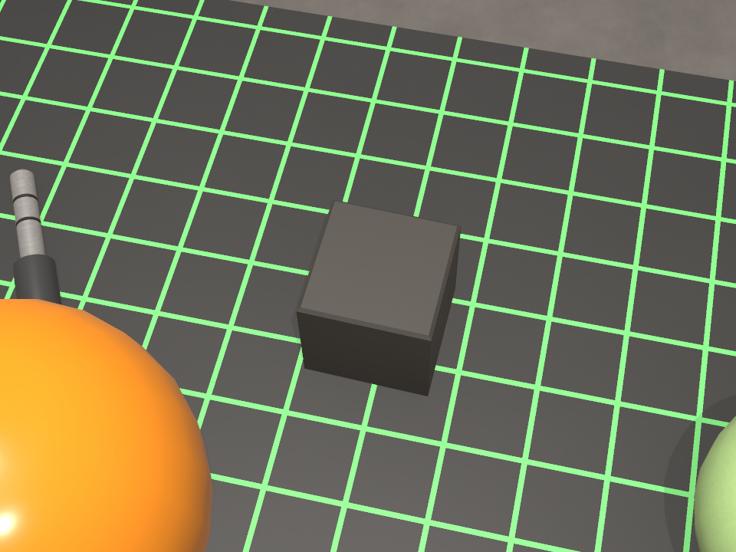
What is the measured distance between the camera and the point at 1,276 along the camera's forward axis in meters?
0.314

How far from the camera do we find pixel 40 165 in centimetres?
33.2

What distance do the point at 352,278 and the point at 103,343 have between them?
0.066 metres

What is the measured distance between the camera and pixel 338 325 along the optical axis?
0.273 meters

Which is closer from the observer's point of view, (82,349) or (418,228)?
(82,349)

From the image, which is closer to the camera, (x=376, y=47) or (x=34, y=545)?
(x=34, y=545)

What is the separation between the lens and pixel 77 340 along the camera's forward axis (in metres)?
0.228

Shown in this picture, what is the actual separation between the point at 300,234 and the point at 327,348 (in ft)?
0.149

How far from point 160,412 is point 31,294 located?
0.280 ft

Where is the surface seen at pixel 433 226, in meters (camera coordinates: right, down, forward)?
(0.015, -0.012, 0.282)

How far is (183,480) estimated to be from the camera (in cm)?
22.8

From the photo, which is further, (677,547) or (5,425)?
(677,547)

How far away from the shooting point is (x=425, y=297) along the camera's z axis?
0.894 feet

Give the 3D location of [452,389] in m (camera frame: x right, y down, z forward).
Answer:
(0.021, 0.028, 0.295)

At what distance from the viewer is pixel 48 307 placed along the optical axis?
236mm

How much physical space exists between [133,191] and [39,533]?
140 mm

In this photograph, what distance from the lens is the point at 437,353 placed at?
0.965ft
